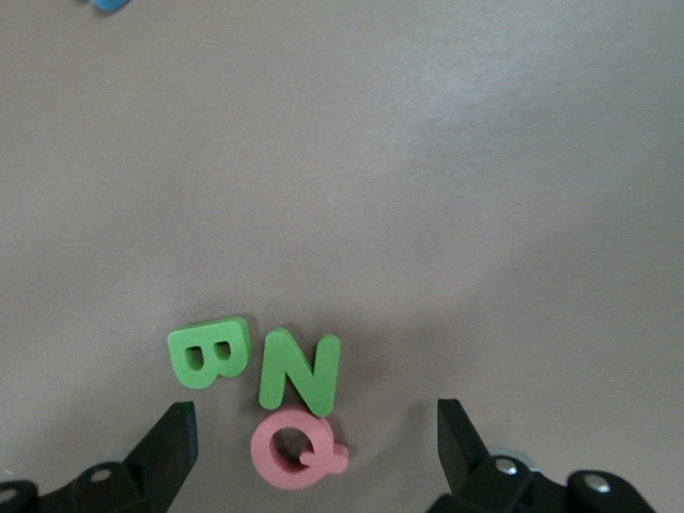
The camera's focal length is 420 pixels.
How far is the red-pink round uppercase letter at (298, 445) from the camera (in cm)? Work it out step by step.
Real size ~ 3.4 cm
Edge pixels: (255, 464), (332, 432)
Size in pixels = sqrt((332 - 255)**2 + (464 - 432)**2) = 83 px
Distance = focal length * real size / size in pixels = 420 * 3.4 / 83 = 17.2 cm
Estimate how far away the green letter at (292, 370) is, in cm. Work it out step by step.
Real size ~ 3.0 cm
Edge pixels: (262, 367), (337, 376)
Size in pixels = sqrt((337 - 262)**2 + (376 - 367)**2) = 76 px
Distance = focal length * real size / size in pixels = 420 * 3.0 / 76 = 16.6 cm
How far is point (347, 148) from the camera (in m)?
0.165
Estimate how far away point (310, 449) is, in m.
0.167
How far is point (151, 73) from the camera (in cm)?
16.8
